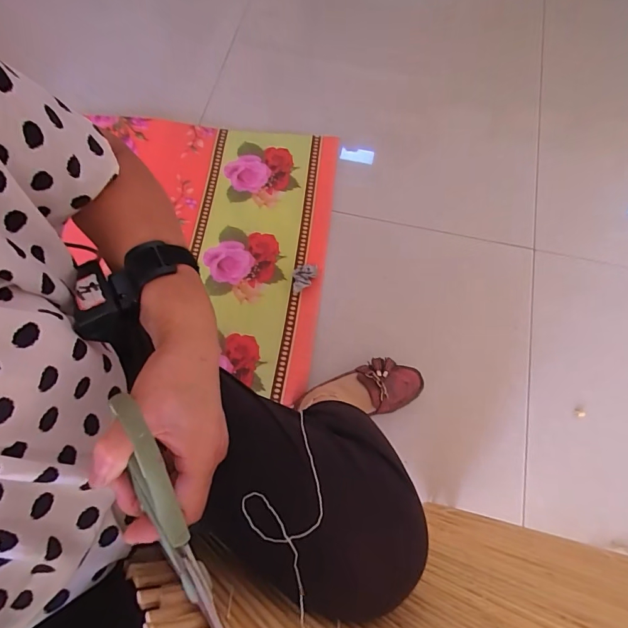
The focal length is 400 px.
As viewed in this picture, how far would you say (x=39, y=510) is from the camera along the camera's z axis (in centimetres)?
27.0

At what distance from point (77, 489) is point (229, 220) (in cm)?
67.8

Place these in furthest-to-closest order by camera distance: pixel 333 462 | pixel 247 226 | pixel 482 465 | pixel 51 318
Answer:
pixel 247 226 > pixel 482 465 > pixel 333 462 > pixel 51 318

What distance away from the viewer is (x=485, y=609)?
321 mm

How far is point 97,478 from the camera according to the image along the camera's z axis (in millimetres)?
244

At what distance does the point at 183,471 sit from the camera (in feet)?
0.825

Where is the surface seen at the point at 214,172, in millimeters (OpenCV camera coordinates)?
(-227, -323, 921)

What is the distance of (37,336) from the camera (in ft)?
0.854

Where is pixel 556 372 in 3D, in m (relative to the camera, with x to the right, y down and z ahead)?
(0.474, 0.114, 0.790)

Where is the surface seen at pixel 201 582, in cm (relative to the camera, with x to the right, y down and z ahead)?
(-5.8, 13.7, 20.6)

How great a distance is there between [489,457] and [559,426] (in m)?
0.149

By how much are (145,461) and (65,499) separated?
4.58 inches

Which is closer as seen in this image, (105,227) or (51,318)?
(51,318)

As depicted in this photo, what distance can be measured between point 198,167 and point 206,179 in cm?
3.6

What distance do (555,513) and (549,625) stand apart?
18.96 inches

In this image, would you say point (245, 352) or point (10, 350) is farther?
point (245, 352)

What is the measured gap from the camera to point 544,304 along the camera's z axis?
80.8cm

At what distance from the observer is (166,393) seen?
10.26 inches

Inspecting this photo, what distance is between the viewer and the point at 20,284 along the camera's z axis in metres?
0.269

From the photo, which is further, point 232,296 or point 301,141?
point 301,141

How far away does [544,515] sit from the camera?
70.3cm

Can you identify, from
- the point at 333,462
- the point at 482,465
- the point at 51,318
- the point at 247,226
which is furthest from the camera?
the point at 247,226

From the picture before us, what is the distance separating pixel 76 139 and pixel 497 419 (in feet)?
2.589
